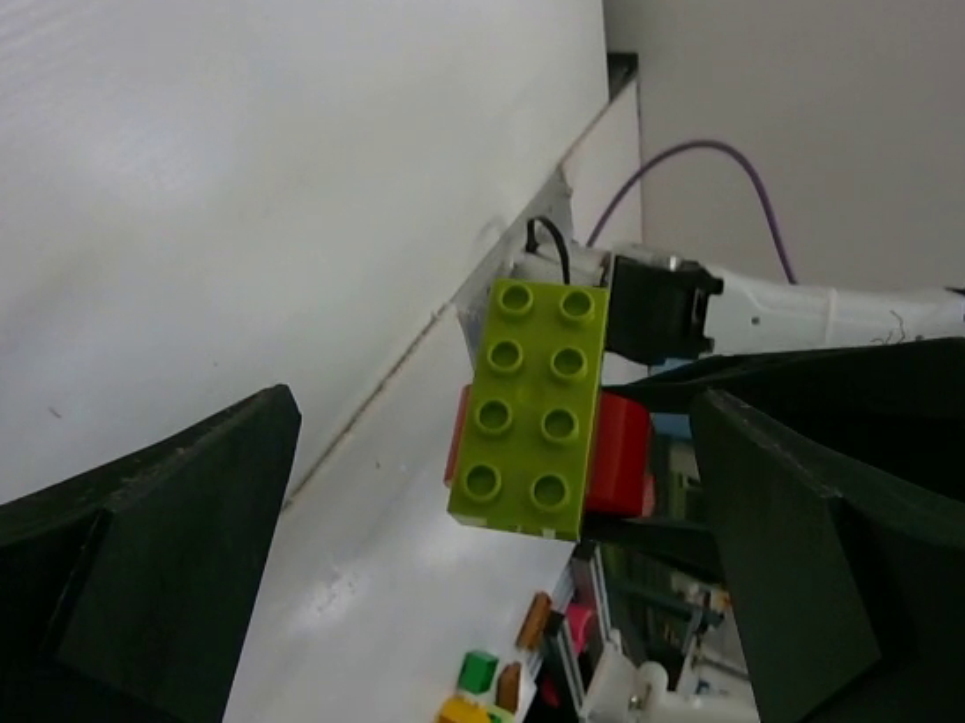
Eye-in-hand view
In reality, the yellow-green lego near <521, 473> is three centimetres wide.
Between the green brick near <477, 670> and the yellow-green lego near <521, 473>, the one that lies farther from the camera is the green brick.
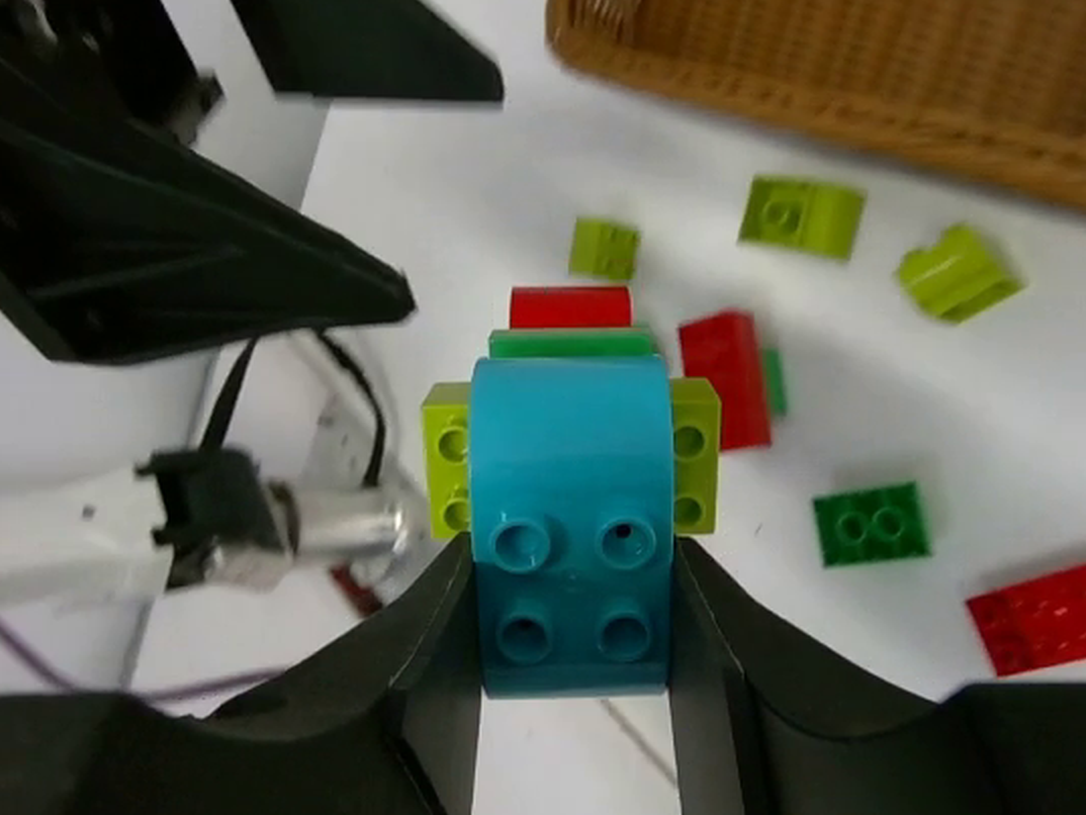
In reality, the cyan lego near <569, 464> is three centimetres wide.
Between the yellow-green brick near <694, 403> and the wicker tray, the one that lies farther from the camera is the wicker tray.
